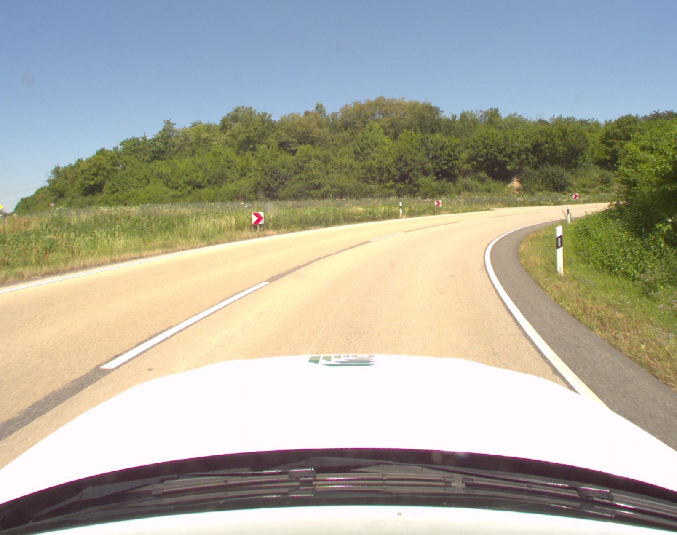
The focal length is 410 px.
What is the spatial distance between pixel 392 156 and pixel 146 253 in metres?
58.6

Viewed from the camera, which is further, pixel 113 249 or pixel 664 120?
pixel 664 120

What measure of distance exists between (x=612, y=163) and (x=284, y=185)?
53739 millimetres

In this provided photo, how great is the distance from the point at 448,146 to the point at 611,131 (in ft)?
83.1

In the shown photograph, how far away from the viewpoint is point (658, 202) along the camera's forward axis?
11406 mm

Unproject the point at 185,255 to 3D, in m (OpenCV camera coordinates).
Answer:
(-3.99, -0.34, 10.70)

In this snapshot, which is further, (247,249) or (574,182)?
(574,182)

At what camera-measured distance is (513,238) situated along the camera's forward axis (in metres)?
15.7

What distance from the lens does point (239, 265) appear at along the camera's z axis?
925cm

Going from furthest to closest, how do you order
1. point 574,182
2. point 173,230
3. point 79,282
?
point 574,182
point 173,230
point 79,282

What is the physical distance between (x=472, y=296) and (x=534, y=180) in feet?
214

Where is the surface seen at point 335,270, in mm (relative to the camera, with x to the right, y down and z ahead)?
(-72, 31, 8747)

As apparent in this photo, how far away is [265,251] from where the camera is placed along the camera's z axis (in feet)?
38.2

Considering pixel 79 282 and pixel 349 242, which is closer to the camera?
pixel 79 282

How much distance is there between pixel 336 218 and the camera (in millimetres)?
22198

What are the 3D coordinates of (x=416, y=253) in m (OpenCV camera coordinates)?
(2.19, -0.42, 11.61)

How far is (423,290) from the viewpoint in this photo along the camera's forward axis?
709 centimetres

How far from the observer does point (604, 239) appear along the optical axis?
11715mm

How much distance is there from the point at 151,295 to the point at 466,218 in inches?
926

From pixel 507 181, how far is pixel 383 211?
46.5m

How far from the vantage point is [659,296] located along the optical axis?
6.78 m

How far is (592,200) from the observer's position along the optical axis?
4139cm

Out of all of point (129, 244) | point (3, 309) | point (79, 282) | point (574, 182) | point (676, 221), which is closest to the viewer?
point (3, 309)
